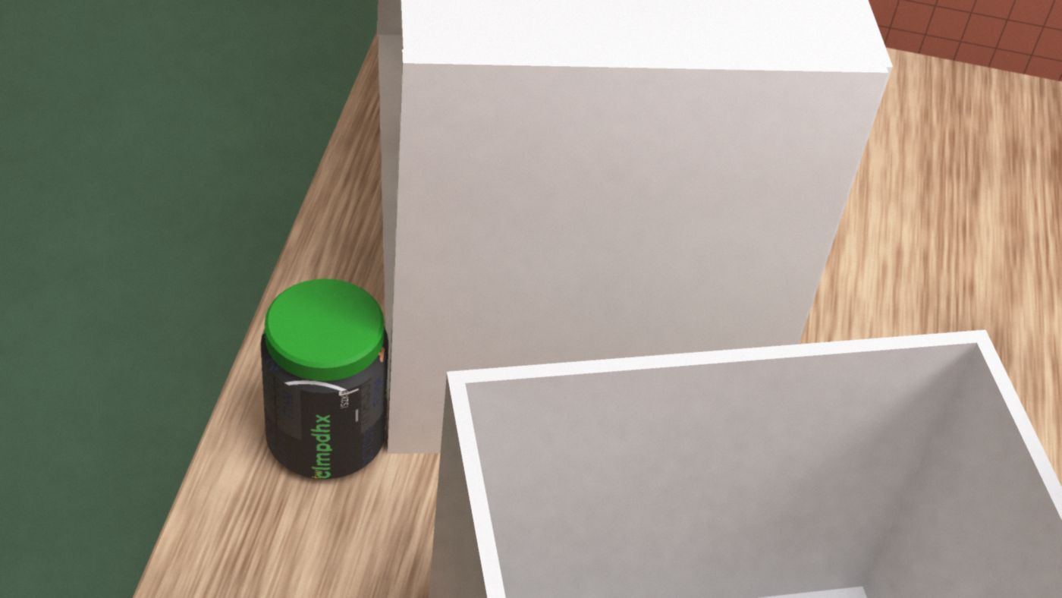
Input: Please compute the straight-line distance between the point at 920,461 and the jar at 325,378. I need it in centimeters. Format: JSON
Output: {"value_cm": 31.9}
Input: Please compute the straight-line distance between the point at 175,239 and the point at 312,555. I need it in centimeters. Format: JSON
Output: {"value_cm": 112.6}
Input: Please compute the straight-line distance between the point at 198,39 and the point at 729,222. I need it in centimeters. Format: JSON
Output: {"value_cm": 154.3}
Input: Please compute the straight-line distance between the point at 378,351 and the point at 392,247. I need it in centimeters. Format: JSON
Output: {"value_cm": 18.4}
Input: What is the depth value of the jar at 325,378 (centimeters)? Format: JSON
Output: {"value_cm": 84.1}
